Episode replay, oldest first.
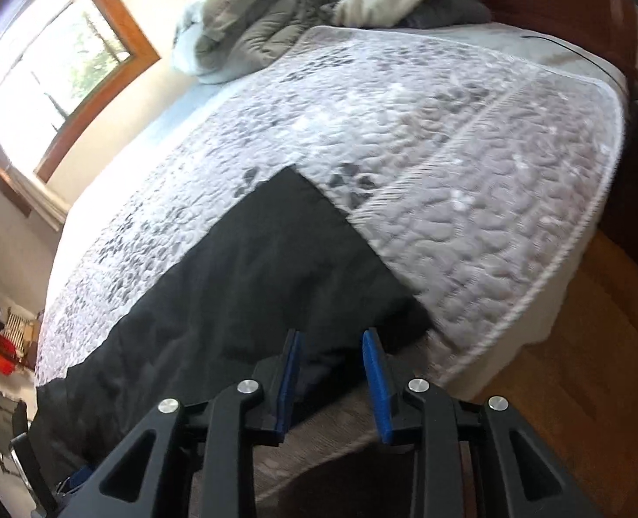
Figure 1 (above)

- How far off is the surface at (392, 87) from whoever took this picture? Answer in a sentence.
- It's about 26.3 centimetres away.
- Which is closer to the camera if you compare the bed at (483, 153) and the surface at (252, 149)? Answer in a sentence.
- That's the bed at (483, 153).
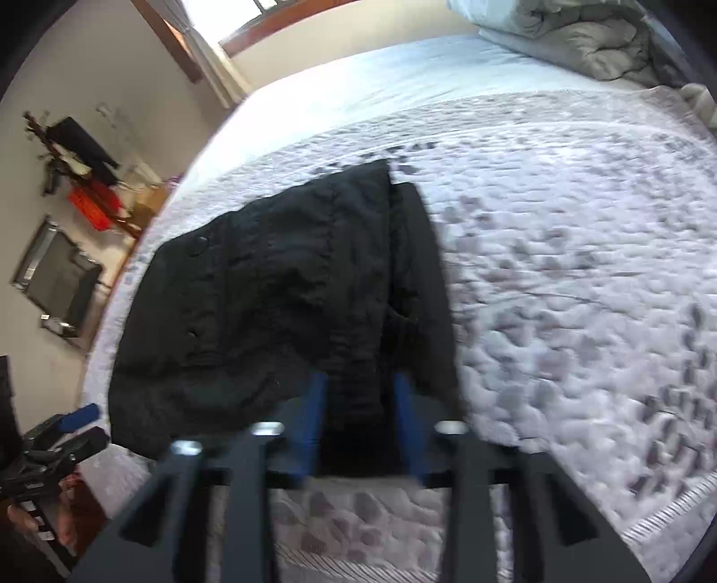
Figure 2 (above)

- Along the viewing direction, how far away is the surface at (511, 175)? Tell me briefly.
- Roughly 21.8 centimetres.
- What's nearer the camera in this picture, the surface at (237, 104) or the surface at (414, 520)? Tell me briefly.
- The surface at (414, 520), by the look of it.
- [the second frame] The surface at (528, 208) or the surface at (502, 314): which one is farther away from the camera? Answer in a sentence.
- The surface at (528, 208) is deeper.
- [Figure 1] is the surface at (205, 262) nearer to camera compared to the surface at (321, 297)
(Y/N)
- N
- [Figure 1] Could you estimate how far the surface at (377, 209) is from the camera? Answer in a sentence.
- The depth is 18.7 centimetres.
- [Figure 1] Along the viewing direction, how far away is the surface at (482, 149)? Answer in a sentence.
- It's roughly 17.7 centimetres from the lens.
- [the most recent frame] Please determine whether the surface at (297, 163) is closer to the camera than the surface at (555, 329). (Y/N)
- N
